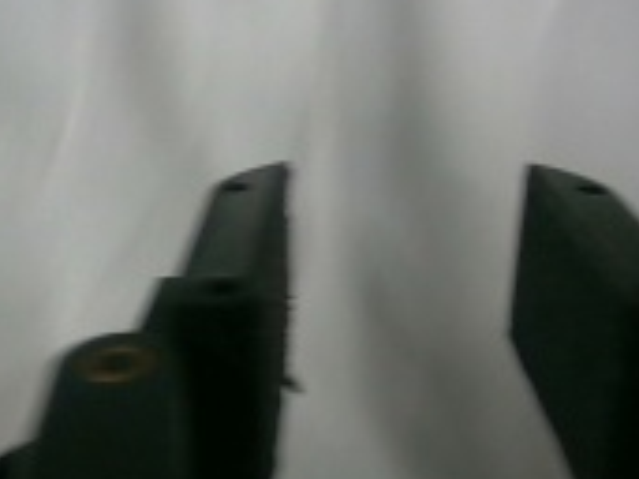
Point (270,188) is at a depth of 10.5 centimeters.
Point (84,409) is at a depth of 6.8 centimeters.
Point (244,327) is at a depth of 7.8 centimeters.
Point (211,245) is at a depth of 8.8 centimeters.
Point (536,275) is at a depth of 9.8 centimeters.
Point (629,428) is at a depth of 7.8 centimeters.
